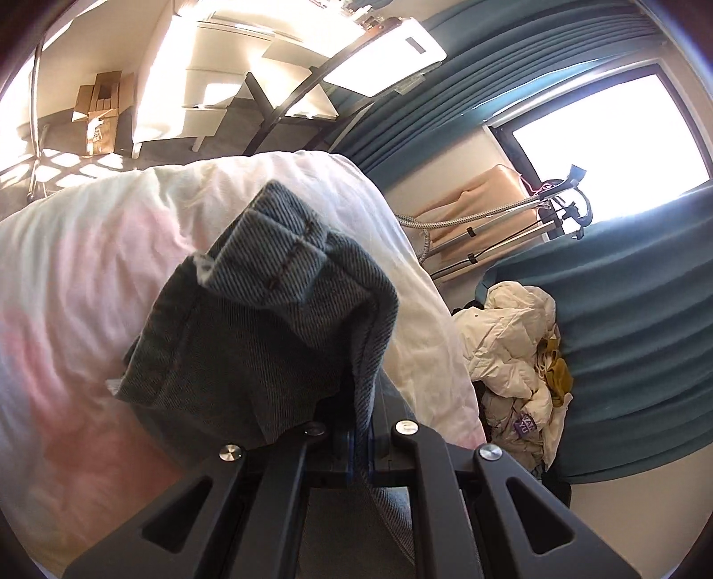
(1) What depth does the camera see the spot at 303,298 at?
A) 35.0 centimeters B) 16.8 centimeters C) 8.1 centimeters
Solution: C
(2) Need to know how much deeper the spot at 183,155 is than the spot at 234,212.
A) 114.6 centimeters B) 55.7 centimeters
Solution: B
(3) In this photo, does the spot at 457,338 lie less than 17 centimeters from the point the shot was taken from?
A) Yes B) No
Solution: B
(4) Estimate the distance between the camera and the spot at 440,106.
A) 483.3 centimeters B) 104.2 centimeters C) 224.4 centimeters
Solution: B
